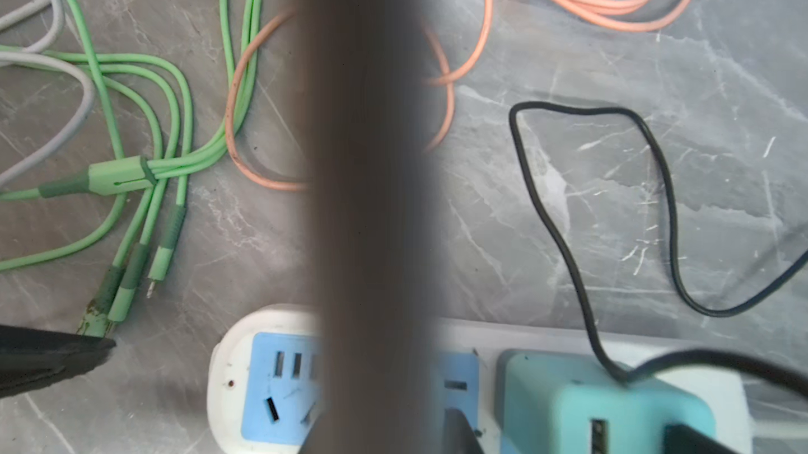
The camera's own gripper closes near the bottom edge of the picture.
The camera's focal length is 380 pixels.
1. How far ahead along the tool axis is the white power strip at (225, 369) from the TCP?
Approximately 0.034 m
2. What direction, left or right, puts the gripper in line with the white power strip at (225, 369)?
Left
